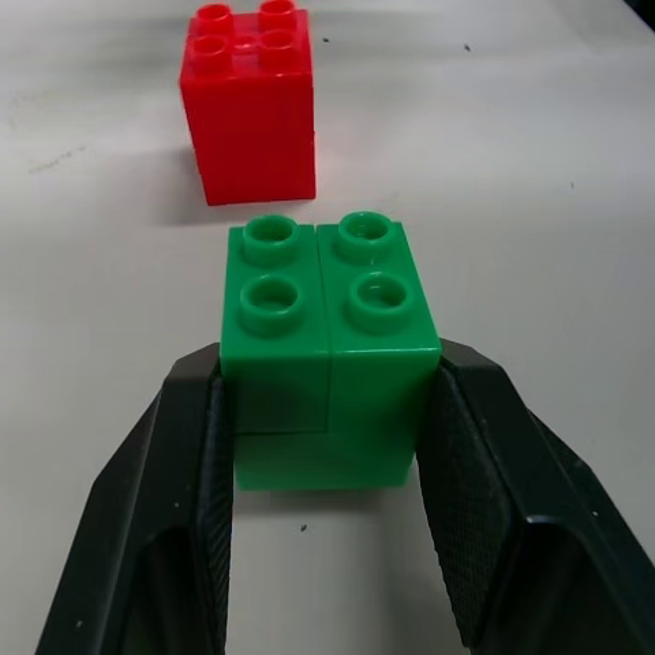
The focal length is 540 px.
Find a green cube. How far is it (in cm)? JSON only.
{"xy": [321, 343], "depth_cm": 7.8}
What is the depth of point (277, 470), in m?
0.098
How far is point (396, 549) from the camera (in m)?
0.088
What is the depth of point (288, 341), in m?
0.079
